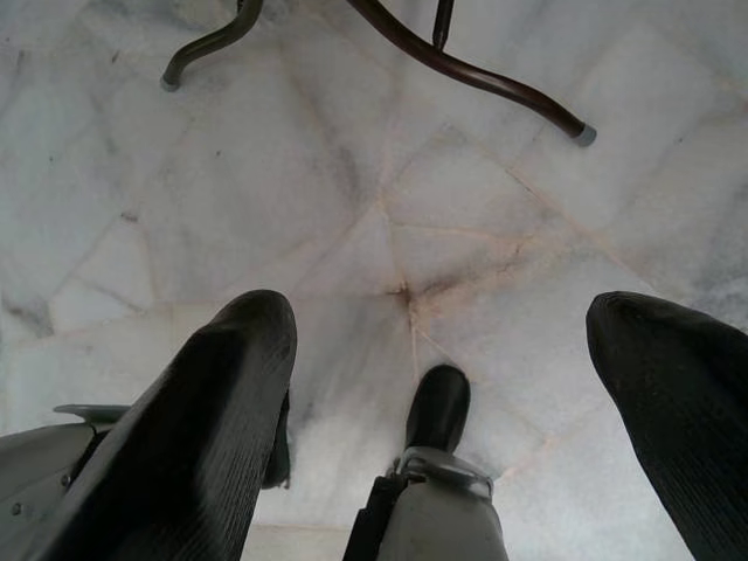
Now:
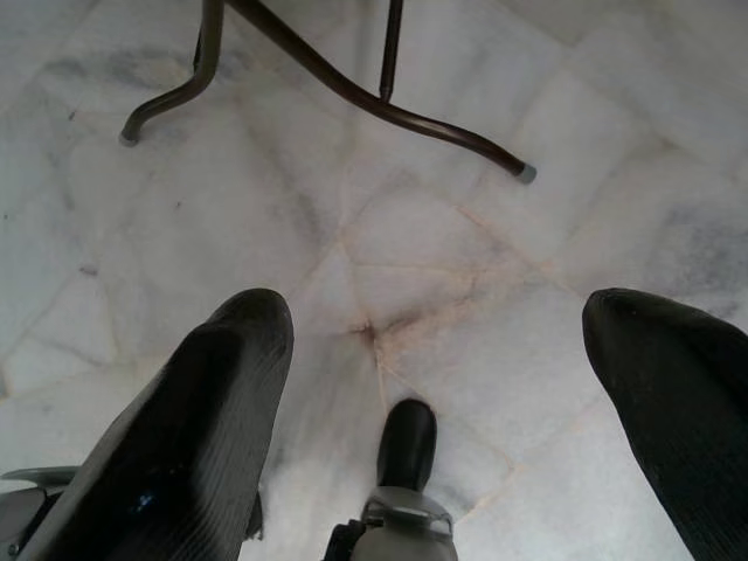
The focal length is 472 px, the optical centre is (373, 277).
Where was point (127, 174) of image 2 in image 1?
[168, 120]
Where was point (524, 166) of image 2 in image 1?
[583, 127]
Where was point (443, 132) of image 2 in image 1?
[498, 86]
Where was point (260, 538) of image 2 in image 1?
[286, 487]
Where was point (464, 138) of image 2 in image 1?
[520, 93]
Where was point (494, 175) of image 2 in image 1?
[549, 136]
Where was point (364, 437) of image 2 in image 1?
[394, 399]
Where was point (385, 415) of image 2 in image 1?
[417, 379]
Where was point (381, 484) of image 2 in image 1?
[411, 445]
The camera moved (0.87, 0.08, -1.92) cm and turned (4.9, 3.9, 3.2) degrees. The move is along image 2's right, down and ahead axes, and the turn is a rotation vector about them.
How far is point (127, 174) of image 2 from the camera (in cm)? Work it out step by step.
Same point in image 1: (168, 120)
Lens distortion: small
Corrected for the turn = (168, 120) rotated by (-4.9, -3.9, -3.2) degrees = (127, 172)
Shift in y = 172 - 174 = -2 px, too small to triangulate
Estimated depth ≈ 80.3 cm
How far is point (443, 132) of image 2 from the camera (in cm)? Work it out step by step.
Same point in image 1: (498, 86)
Lens distortion: small
Corrected for the turn = (498, 86) rotated by (-4.9, -3.9, -3.2) degrees = (452, 128)
Shift in x = 452 - 443 = 9 px, too small to triangulate
Estimated depth ≈ 59.4 cm
